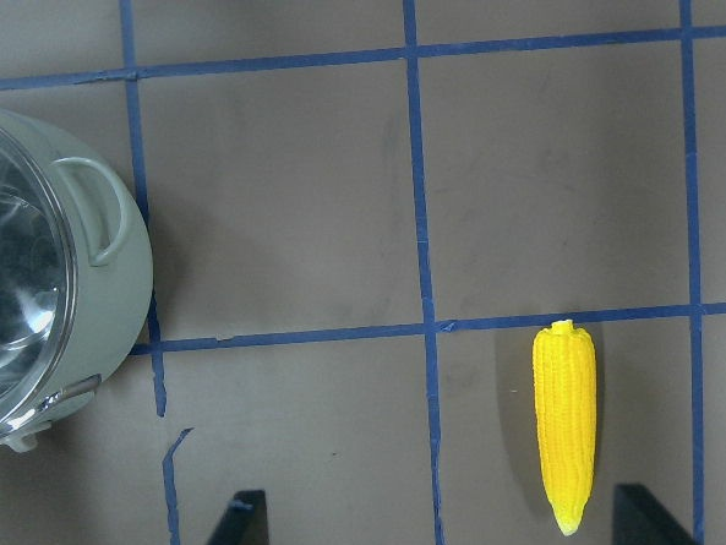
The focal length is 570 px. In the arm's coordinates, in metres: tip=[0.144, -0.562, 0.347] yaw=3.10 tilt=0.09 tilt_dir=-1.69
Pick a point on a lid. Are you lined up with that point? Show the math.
Lid: at (37, 263)
Where the gripper would land: (409, 353)
Gap right in the image ≈ -0.301 m
Gap up in the image ≈ 0.085 m
Image right, in the arm's axes = (cos(yaw), sin(yaw)) = (cos(3.10), sin(3.10)) = (-0.999, 0.042)
Image up, in the arm's axes = (-sin(yaw), cos(yaw)) = (-0.042, -0.999)
Move = gap right × image right + gap up × image up = -0.301 × (-0.999, 0.042) + 0.085 × (-0.042, -0.999) = (0.297, -0.098) m
Goal = tip + move = (0.144, -0.562) + (0.297, -0.098) = (0.441, -0.660) m
Distance to move = √(0.297² + (-0.098)²) = 0.313 m
Lined up (within 0.02 m)? 0.313 ≥ 0.02, so no
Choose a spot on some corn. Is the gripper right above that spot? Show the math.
Corn: at (565, 354)
Where the gripper would land: (409, 353)
Gap right in the image ≈ 0.125 m
Gap up in the image ≈ 0.001 m
Image right, in the arm's axes = (cos(yaw), sin(yaw)) = (cos(3.10), sin(3.10)) = (-0.999, 0.042)
Image up, in the arm's axes = (-sin(yaw), cos(yaw)) = (-0.042, -0.999)
Move = gap right × image right + gap up × image up = 0.125 × (-0.999, 0.042) + 0.001 × (-0.042, -0.999) = (-0.125, 0.004) m
Goal = tip + move = (0.144, -0.562) + (-0.125, 0.004) = (0.019, -0.558) m
Distance to move = √((-0.125)² + 0.004²) = 0.125 m
Lined up (within 0.02 m)? 0.125 ≥ 0.02, so no
